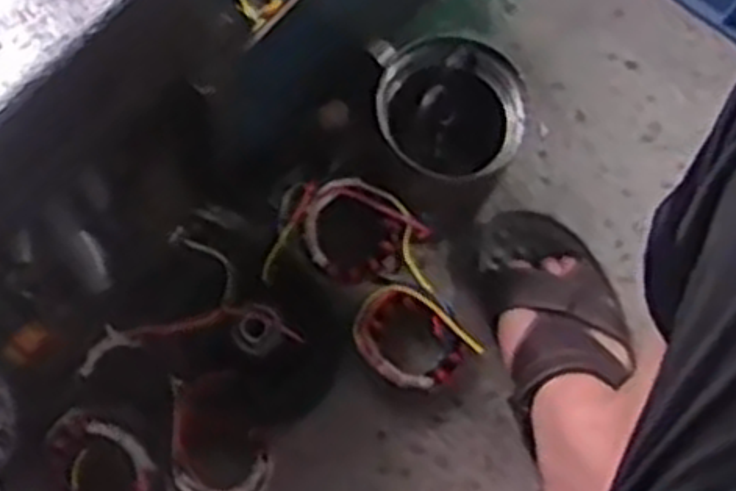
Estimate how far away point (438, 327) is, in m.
0.894
